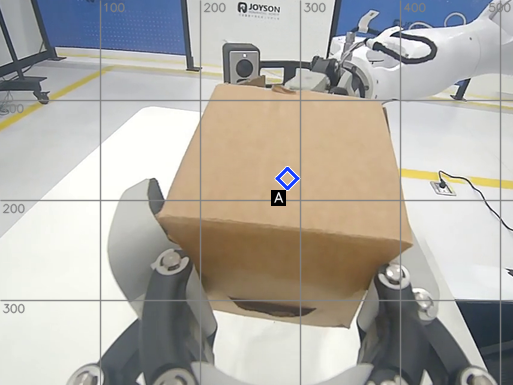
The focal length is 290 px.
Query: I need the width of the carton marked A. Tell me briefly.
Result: Around 7.3 cm, I'd say.
